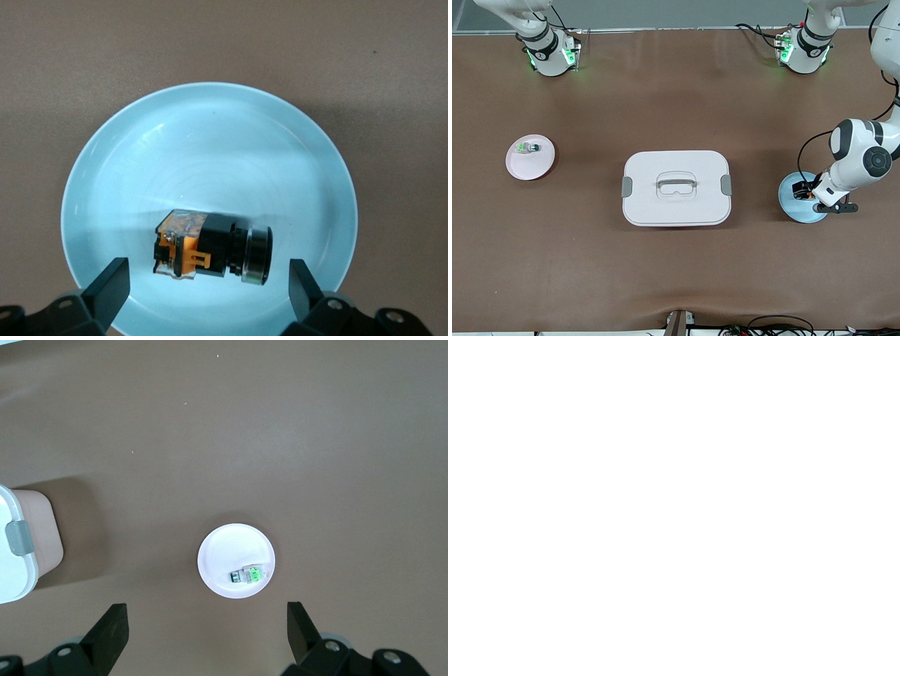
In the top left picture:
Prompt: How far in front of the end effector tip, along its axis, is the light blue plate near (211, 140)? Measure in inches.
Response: ~0.6 inches

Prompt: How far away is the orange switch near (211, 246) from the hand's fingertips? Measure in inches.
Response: ~0.9 inches

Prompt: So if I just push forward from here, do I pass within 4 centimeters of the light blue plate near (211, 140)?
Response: no

